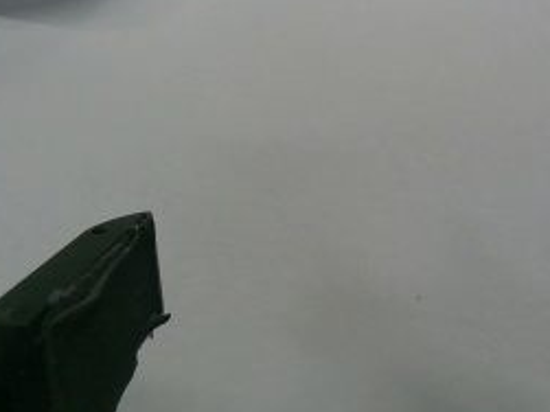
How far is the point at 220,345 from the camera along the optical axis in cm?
14.5

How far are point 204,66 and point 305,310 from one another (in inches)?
4.81

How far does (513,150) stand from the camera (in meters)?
0.18

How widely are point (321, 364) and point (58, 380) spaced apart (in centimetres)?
9.0

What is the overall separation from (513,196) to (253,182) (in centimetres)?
9.6

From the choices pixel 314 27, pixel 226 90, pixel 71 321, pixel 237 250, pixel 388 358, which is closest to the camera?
pixel 71 321

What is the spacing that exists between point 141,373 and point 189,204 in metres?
0.06

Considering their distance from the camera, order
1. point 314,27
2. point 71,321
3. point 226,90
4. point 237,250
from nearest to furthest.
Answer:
point 71,321, point 237,250, point 226,90, point 314,27

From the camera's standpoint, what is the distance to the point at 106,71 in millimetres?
217

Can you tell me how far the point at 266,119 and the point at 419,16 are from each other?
0.329 ft

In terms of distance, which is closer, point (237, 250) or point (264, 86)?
point (237, 250)

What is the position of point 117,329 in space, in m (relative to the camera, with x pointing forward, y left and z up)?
(0.078, 0.024, -0.019)

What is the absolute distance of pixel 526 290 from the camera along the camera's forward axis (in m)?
0.15

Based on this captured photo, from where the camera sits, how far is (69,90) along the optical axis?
0.21 meters

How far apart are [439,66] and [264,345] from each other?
14.4cm

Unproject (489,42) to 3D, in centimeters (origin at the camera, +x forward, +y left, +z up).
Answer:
(21.4, -10.1, 7.7)

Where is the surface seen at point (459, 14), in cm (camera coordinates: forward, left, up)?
(22.8, -9.2, 9.6)

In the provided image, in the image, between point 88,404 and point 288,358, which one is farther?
point 288,358

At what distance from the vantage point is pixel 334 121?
0.19 metres

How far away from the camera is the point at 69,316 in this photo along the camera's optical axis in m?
0.07

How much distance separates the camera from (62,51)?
227 mm

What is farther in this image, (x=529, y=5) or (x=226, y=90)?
(x=529, y=5)

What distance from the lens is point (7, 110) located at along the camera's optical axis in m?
0.21
